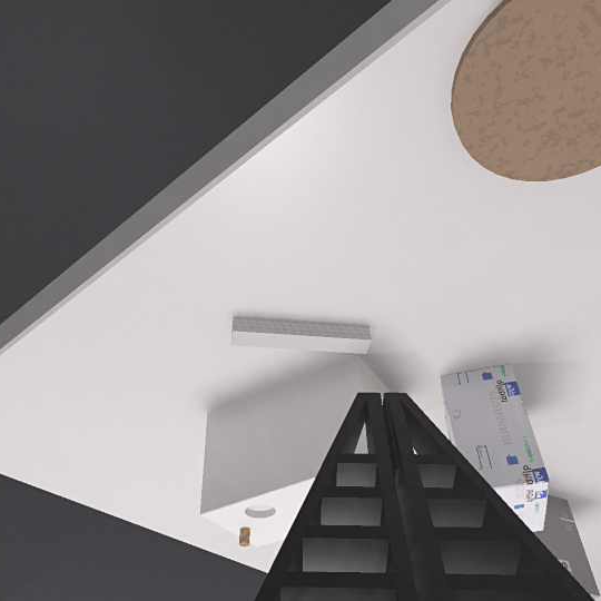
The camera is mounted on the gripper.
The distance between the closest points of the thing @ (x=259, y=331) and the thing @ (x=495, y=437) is 0.060 m.
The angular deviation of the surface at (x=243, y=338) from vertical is 90°.
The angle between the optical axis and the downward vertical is 47°.
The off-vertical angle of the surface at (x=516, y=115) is 90°.
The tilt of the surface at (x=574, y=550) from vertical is 0°.
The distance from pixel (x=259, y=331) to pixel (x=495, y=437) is 0.141 m.
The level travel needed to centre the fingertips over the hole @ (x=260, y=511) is 0.230 m.
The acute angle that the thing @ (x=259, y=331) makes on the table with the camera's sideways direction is 8°.
